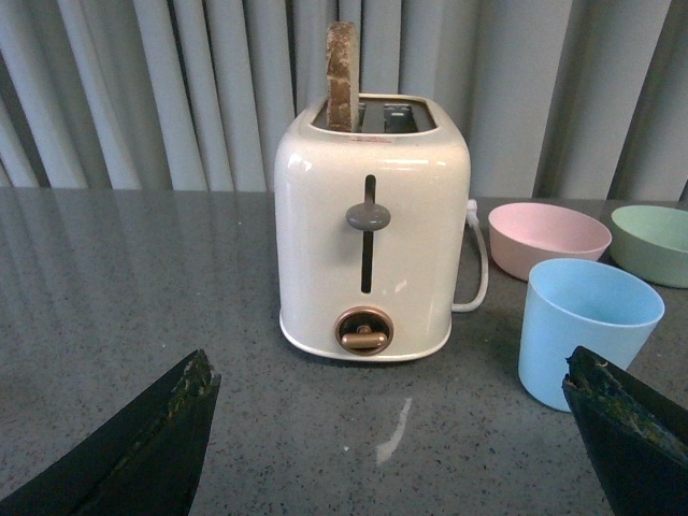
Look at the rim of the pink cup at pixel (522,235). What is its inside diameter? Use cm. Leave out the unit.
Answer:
11.4
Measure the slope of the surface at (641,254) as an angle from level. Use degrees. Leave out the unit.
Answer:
73
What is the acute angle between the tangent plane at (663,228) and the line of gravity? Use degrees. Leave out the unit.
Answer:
25
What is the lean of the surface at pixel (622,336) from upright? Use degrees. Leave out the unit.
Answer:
4
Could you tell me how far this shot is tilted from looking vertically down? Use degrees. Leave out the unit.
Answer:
61
